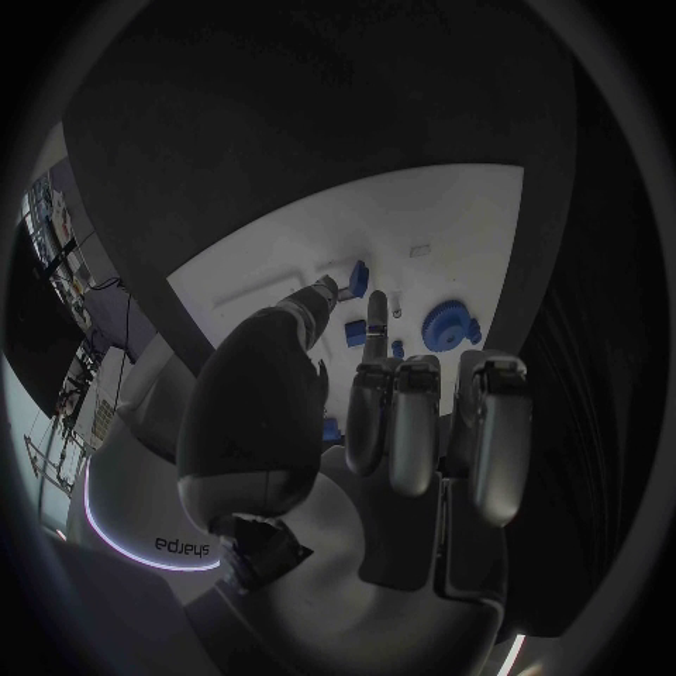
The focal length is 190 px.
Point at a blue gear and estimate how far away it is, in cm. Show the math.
Pixel: (447, 324)
Opposite edges: (426, 346), (465, 307)
Apparent size = sqrt((465 - 426)^2 + (346 - 307)^2) = 55 px
Physical size ≈ 5.8 cm
Distance = focal length * physical size / apparent size = 190 * 5.8 / 55 = 20.0 cm
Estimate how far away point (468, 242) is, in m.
0.151
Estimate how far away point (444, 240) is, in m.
0.153
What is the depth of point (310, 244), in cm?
16.0
